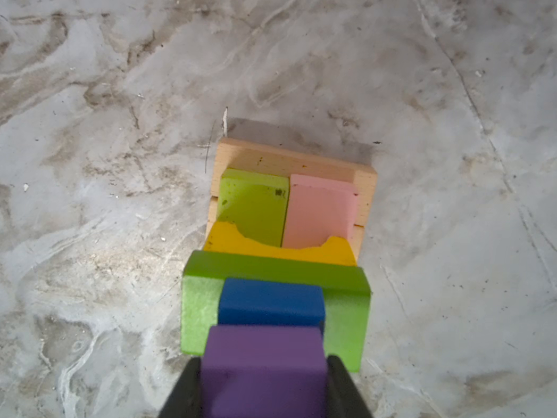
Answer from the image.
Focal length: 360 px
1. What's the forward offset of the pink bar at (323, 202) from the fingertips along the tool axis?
Roughly 2.6 inches.
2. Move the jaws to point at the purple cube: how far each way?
Move 0.0 inches right and 0.5 inches up to align with the purple cube.
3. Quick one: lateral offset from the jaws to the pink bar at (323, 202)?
1.0 inches right, more or less.
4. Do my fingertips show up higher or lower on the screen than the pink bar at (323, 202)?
The fingertips are lower in the photo.
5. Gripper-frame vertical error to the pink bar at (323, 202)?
Estimate: 0.3 inches up.
